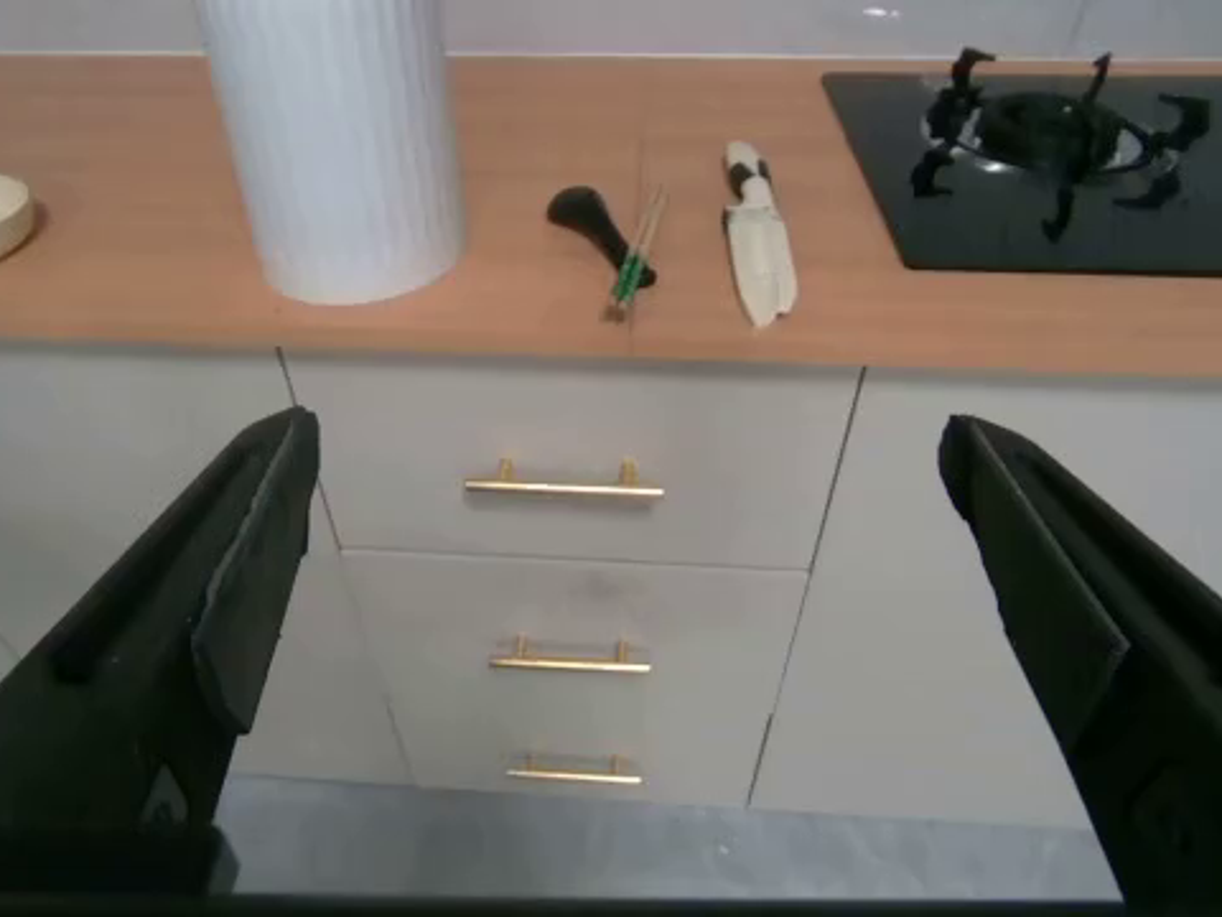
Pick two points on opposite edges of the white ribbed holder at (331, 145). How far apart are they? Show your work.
Physical size ≈ 13.2 cm
Opposite edges: (235, 157), (453, 130)
Size in the image = √((453 - 235)² + (157 - 130)²) = 220 px
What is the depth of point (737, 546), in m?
0.661
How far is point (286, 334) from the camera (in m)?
0.524
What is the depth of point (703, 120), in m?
0.777
